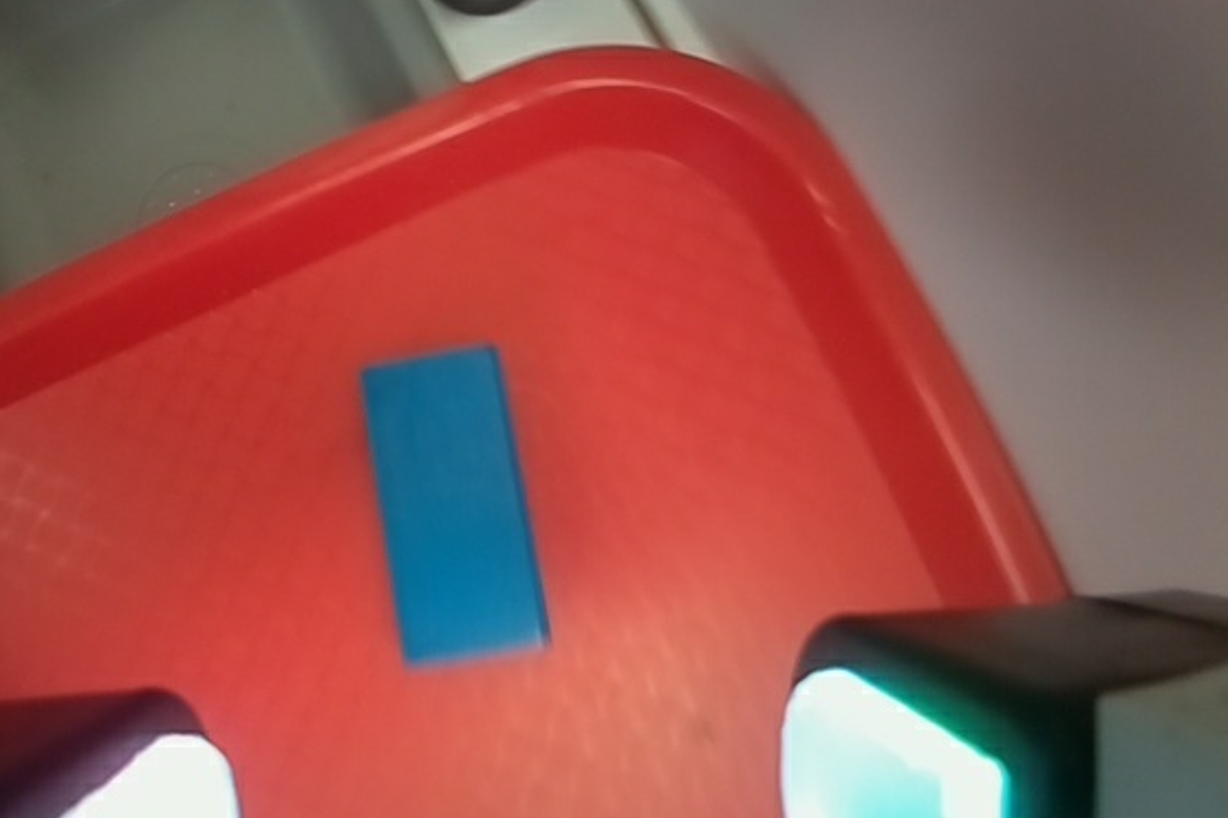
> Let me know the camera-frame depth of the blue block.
About 0.148 meters
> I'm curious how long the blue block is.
About 0.062 meters
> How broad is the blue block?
About 0.029 meters
